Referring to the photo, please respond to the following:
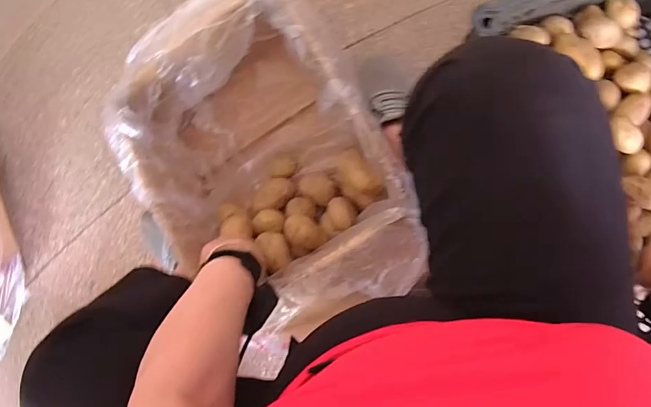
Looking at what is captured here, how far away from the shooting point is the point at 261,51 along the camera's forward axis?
705mm

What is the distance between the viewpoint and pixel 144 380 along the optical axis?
0.983 ft

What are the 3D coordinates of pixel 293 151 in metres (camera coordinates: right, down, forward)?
(-0.055, -0.089, 0.722)

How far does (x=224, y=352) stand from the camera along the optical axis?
0.36 metres

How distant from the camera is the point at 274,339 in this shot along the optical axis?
55.8 centimetres

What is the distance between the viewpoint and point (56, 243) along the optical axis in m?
0.81

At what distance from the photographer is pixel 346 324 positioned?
355 millimetres

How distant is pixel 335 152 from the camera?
0.66 meters

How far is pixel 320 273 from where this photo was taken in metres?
0.53

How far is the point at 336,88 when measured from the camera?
21.19 inches
